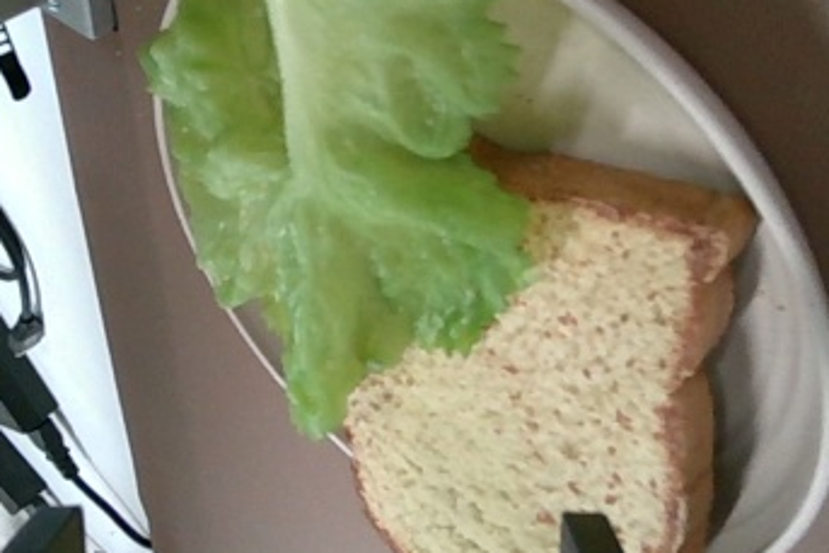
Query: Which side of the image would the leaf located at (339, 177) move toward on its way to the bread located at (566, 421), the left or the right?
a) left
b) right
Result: b
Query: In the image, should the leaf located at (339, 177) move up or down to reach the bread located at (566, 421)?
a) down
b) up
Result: a
